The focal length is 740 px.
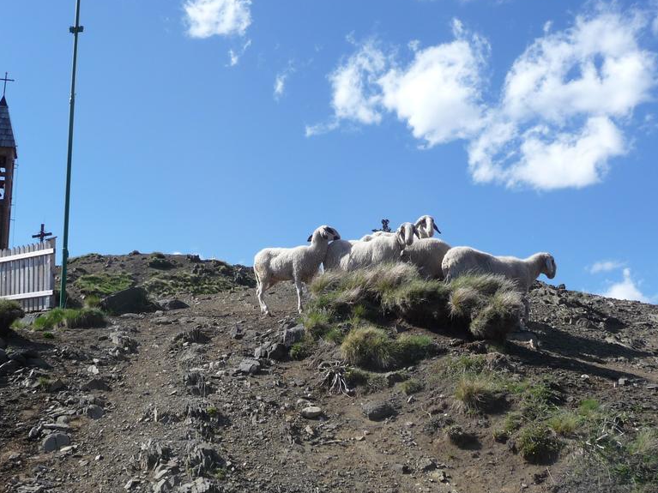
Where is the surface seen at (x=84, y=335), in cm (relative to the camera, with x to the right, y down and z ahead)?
(-503, 184, 1490)

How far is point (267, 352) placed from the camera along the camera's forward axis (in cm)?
1255

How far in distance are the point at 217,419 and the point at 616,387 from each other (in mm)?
5486

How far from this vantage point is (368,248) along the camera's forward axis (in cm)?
1597

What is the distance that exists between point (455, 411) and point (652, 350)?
20.9 ft

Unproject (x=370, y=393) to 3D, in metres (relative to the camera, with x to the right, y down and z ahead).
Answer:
(0.60, 2.15, 10.80)

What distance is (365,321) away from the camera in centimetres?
1306

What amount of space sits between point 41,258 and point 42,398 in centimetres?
740

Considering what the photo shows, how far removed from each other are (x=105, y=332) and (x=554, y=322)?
9.45 meters

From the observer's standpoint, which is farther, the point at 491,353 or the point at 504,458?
the point at 491,353

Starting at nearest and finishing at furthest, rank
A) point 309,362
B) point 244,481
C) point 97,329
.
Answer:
point 244,481
point 309,362
point 97,329

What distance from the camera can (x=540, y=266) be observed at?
16.2 meters

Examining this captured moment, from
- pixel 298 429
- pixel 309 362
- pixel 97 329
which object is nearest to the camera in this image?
pixel 298 429

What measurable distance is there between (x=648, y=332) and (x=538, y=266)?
9.03 ft

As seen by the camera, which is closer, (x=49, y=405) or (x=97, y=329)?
(x=49, y=405)

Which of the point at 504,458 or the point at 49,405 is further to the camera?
the point at 49,405

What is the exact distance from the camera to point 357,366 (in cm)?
1153

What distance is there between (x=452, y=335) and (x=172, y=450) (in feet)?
18.3

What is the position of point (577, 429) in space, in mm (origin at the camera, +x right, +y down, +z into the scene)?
(2892, 2133, 8736)

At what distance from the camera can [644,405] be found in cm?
975

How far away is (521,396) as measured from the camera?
9672mm

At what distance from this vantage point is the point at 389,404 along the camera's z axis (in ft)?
33.4

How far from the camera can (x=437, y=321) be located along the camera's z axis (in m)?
12.8
